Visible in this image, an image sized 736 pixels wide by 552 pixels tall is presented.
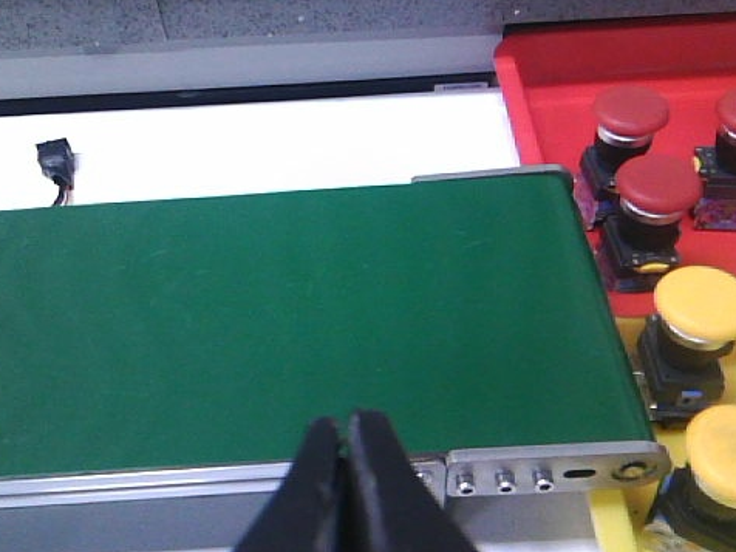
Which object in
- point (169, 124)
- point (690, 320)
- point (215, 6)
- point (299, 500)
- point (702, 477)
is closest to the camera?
point (299, 500)

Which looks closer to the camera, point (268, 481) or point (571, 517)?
point (268, 481)

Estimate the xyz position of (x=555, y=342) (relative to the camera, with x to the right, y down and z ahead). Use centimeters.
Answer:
(7.6, 2.7, 31.2)

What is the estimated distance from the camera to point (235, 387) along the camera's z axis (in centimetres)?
30.3

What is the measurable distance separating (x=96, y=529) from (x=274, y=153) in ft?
0.90

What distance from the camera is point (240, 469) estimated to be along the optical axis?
0.923ft

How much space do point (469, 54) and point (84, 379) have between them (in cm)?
35.1

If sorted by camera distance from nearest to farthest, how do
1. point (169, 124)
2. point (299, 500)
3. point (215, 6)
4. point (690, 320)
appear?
point (299, 500), point (690, 320), point (215, 6), point (169, 124)

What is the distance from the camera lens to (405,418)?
291 millimetres

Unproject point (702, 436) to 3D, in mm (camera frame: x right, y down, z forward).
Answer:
(116, 56, 272)

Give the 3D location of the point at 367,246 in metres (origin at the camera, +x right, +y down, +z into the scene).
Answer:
(0.000, -0.014, 0.351)

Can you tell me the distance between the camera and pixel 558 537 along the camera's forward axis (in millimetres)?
330

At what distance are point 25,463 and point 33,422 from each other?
17mm

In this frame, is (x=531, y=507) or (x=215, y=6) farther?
(x=215, y=6)

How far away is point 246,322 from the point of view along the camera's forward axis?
0.33 metres

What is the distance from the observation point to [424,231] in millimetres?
356

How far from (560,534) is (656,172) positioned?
171 mm

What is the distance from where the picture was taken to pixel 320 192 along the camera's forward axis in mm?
376

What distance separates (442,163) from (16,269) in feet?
0.87

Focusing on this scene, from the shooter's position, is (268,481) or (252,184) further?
(252,184)

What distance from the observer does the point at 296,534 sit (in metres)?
0.08

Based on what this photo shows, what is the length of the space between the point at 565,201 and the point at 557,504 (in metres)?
0.14

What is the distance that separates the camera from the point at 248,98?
0.55 m
